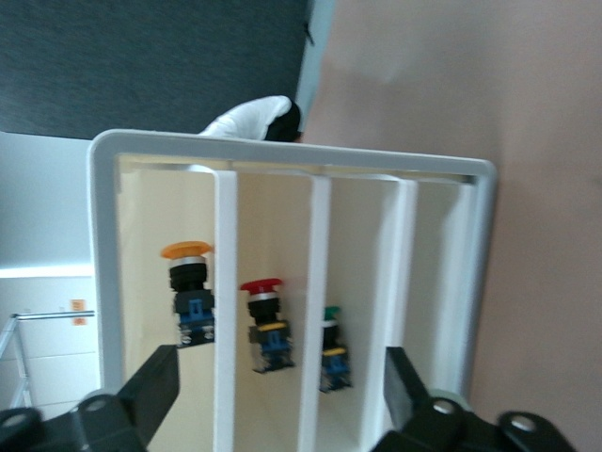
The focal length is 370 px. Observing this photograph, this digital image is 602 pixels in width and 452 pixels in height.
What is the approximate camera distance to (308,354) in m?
0.266

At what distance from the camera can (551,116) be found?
257 mm

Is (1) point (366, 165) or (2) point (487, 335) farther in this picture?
(2) point (487, 335)

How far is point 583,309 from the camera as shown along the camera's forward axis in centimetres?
23.6

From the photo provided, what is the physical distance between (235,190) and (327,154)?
6.5 cm

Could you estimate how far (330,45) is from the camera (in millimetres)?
588

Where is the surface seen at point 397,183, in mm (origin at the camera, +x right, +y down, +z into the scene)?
(70, -35, 273)

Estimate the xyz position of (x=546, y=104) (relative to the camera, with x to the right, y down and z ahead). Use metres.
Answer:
(0.175, -0.090, 0.260)

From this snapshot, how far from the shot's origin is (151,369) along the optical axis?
5.13 inches

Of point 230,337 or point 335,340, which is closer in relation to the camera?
point 230,337

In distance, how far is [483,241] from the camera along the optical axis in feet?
1.001

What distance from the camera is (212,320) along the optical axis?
10.55 inches

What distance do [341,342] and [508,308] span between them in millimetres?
150

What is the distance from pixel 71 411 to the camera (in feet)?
0.348

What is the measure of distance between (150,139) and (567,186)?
26.8cm

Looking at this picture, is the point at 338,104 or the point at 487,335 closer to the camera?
the point at 487,335

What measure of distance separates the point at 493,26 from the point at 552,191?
0.152 meters

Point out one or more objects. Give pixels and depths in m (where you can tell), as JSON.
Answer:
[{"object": "top drawer", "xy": [151, 236]}, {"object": "button", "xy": [186, 283], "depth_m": 0.283}]
